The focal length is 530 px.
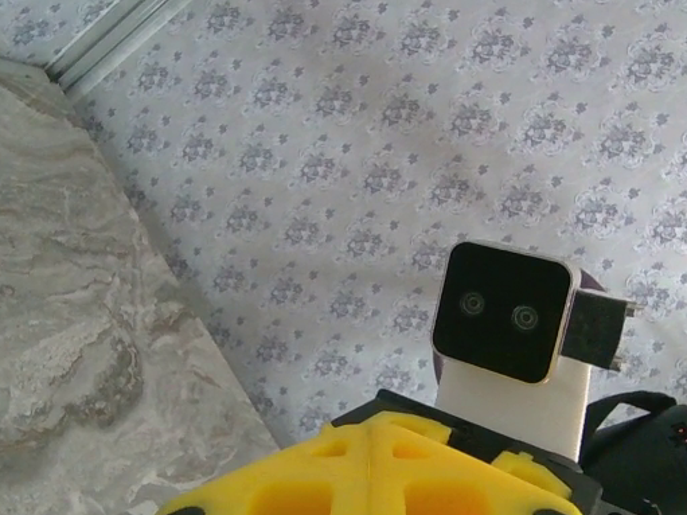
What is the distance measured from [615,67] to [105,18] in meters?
0.63

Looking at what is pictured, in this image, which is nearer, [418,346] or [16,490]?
[16,490]

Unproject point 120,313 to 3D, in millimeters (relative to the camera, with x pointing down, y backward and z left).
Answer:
(61, -575, 243)

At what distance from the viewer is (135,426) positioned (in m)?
0.52

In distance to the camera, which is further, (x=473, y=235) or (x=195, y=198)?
(x=195, y=198)

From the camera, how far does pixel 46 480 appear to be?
0.41 meters

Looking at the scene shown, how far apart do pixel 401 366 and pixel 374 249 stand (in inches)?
6.05

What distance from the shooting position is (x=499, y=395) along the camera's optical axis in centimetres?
15.1

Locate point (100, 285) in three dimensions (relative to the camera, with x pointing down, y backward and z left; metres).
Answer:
(0.030, -0.571, 0.263)

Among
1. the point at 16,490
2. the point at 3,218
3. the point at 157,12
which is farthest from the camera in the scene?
the point at 157,12

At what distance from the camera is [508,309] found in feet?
0.47

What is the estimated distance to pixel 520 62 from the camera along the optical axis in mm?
591

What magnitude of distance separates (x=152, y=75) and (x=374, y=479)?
74.2cm

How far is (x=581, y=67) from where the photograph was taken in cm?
57.7

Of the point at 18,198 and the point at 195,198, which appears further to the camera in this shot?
the point at 195,198

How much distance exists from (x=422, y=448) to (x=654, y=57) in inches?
24.75

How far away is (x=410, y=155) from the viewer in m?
0.64

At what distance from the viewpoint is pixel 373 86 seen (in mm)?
634

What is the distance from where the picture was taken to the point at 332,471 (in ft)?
0.24

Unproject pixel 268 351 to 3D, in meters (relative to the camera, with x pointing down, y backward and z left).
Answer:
(0.128, -0.721, 0.102)

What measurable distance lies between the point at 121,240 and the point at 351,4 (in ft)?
1.30

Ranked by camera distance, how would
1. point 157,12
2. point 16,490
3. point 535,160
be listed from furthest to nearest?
1. point 157,12
2. point 535,160
3. point 16,490

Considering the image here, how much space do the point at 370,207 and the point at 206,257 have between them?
0.790ft
